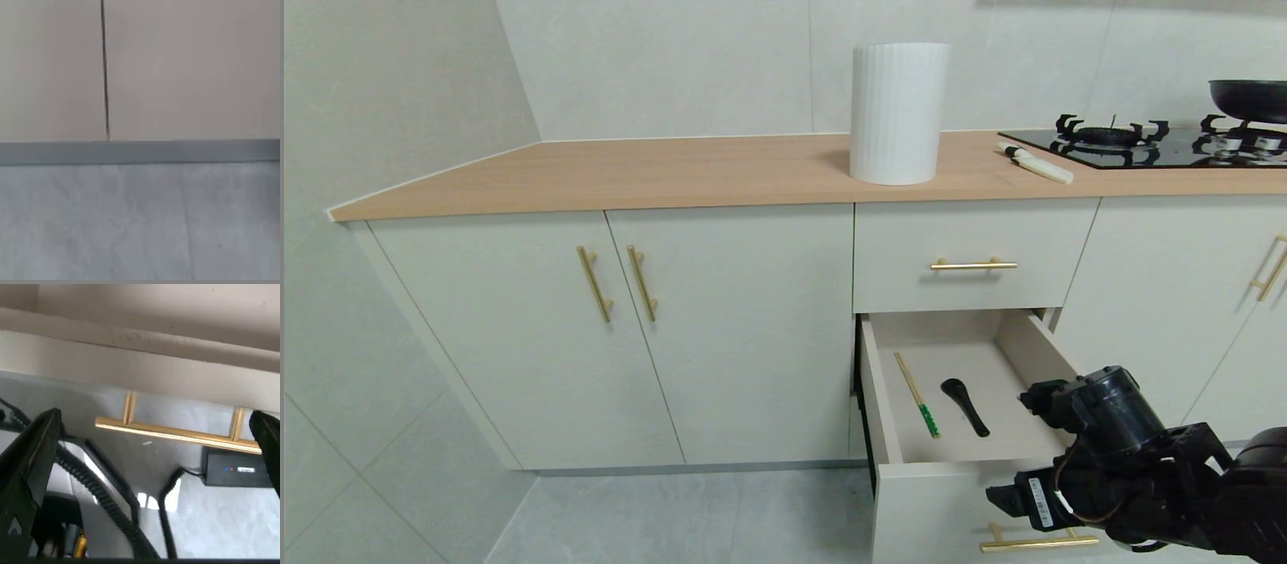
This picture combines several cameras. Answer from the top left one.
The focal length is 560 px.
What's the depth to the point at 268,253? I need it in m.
0.869m
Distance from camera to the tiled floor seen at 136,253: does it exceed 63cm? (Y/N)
Y
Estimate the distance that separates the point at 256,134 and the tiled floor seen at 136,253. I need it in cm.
25.9cm
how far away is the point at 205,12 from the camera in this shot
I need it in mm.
716mm
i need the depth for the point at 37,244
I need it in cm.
86.9cm
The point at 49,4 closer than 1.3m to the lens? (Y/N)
Y
